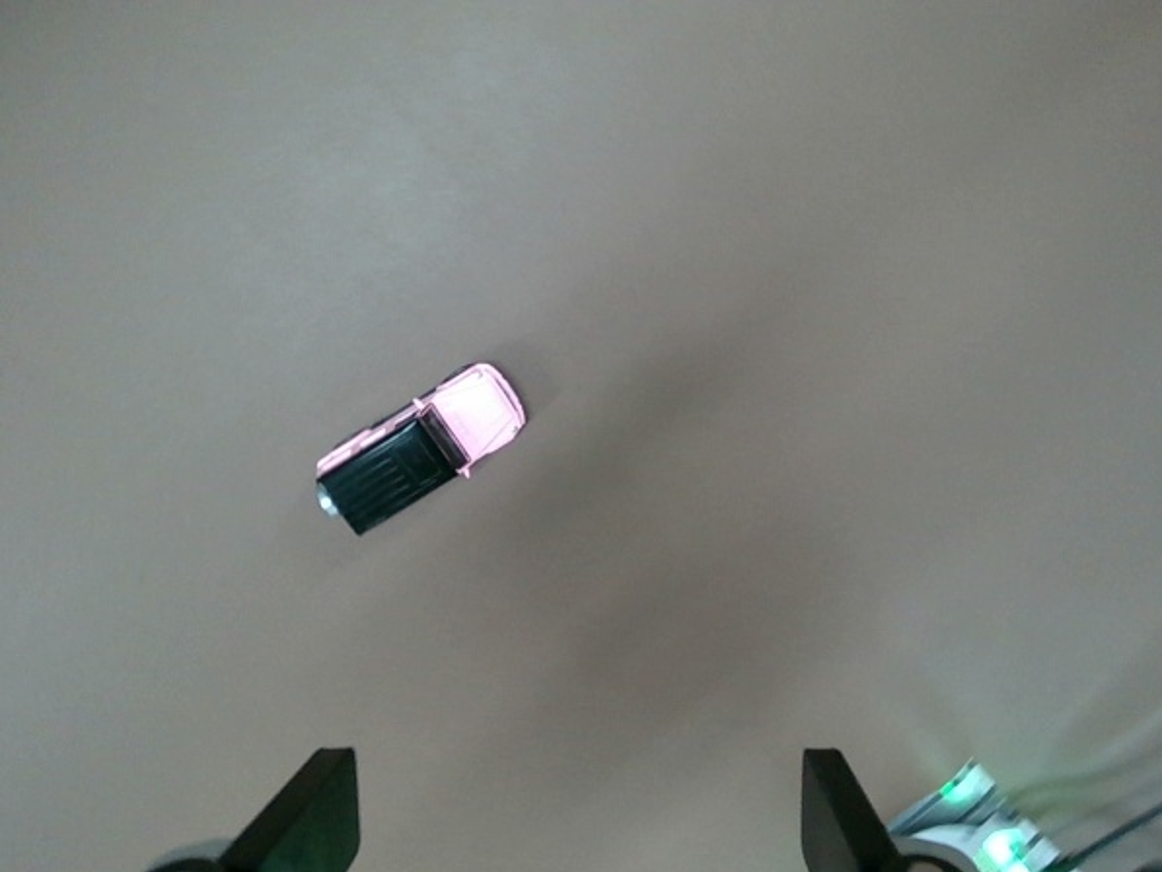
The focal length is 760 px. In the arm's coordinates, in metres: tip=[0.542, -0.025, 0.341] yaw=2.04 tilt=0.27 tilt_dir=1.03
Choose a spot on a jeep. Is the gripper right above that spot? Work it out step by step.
Jeep: pixel (419, 452)
Spot straight below the gripper: (534, 410)
Offset right in the image ≈ -0.070 m
Offset up in the image ≈ -0.012 m
Image right, in the arm's axes = (cos(yaw), sin(yaw)) = (cos(2.04), sin(2.04)) = (-0.452, 0.892)
Image up, in the arm's axes = (-sin(yaw), cos(yaw)) = (-0.892, -0.452)
Move = offset right × image right + offset up × image up = -0.070 × (-0.452, 0.892) + (-0.012) × (-0.892, -0.452) = (0.042, -0.057) m
New position = tip + move = (0.542, -0.025) + (0.042, -0.057) = (0.584, -0.082) m
Length of the move = √(0.042² + (-0.057)²) = 0.071 m
Lined up (within 0.02 m)? 0.071 ≥ 0.02, so no
